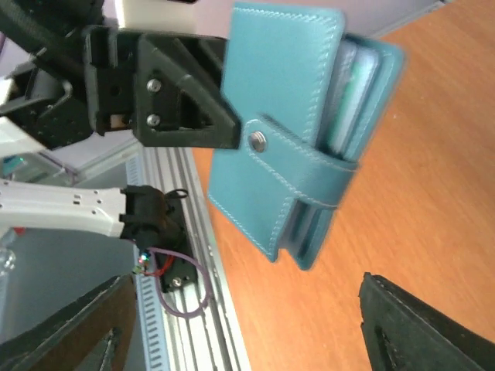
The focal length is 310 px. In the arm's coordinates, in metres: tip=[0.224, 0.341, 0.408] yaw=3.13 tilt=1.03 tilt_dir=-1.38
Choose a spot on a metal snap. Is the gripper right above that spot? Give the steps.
Metal snap: at (257, 138)
Going straight down, the gripper lands at: (337, 348)
Error right in the image: about 0.002 m
Error up in the image: about 0.067 m
Image right, in the arm's axes = (cos(yaw), sin(yaw)) = (cos(3.13), sin(3.13)) = (-1.000, 0.012)
Image up, in the arm's axes = (-sin(yaw), cos(yaw)) = (-0.012, -1.000)
Move = error right * image right + error up * image up = 0.002 * (-1.000, 0.012) + 0.067 * (-0.012, -1.000) = (-0.003, -0.067) m
Target = tip + move = (0.224, 0.341) + (-0.003, -0.067) = (0.221, 0.274) m
Length of the move = sqrt((-0.003)^2 + (-0.067)^2) = 0.067 m
Lined up (within 0.02 m)? 0.067 >= 0.02, so no
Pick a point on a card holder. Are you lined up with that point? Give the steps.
Card holder: at (282, 48)
Going straight down, the gripper lands at: (337, 348)
Error right in the image: about 0.021 m (measured in the arm's xy plane; from this camera angle, the point appears left of the landing spot)
Error up in the image: about 0.083 m
Image right, in the arm's axes = (cos(yaw), sin(yaw)) = (cos(3.13), sin(3.13)) = (-1.000, 0.012)
Image up, in the arm's axes = (-sin(yaw), cos(yaw)) = (-0.012, -1.000)
Move = error right * image right + error up * image up = 0.021 * (-1.000, 0.012) + 0.083 * (-0.012, -1.000) = (-0.022, -0.083) m
Target = tip + move = (0.224, 0.341) + (-0.022, -0.083) = (0.202, 0.258) m
Length of the move = sqrt((-0.022)^2 + (-0.083)^2) = 0.086 m
Lined up (within 0.02 m)? 0.086 >= 0.02, so no
